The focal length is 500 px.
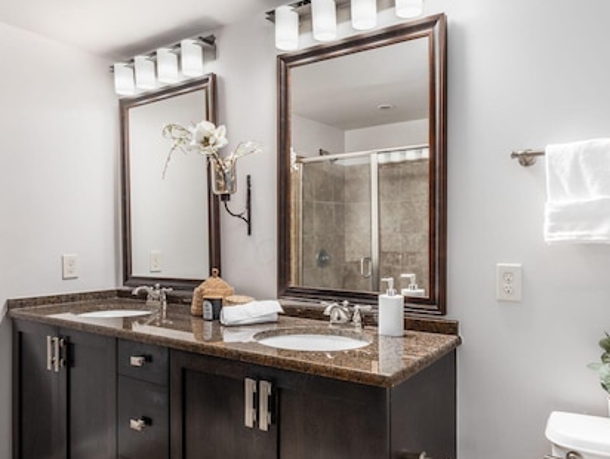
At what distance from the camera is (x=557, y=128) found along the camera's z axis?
1.46m

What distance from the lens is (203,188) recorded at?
94.0 inches

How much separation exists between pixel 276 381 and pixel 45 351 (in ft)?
4.33

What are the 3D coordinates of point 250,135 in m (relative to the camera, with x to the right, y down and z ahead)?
(-0.23, -0.41, 2.23)

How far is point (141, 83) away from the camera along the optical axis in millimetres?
2600

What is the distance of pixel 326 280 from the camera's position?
193cm

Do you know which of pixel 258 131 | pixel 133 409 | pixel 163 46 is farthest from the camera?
pixel 163 46

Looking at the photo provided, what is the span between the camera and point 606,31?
1.39 m

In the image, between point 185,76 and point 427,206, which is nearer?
point 427,206

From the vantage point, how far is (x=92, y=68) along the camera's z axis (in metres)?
2.73

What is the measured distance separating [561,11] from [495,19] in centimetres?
20

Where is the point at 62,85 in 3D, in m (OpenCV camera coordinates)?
(-1.19, -0.71, 2.60)

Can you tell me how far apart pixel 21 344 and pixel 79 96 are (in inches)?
49.1

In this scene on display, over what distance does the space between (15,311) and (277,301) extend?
1218 mm

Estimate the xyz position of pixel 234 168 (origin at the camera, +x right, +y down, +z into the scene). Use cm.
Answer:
(-30, -27, 224)

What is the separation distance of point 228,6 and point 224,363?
150 cm

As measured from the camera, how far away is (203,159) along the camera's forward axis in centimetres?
241

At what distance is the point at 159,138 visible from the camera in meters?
2.61

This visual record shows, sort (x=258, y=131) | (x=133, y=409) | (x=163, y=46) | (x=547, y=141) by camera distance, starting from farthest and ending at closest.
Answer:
(x=163, y=46), (x=258, y=131), (x=133, y=409), (x=547, y=141)

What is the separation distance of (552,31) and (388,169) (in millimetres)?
662

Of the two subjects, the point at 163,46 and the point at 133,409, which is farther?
the point at 163,46

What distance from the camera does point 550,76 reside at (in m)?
1.47

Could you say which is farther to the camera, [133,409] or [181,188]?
[181,188]
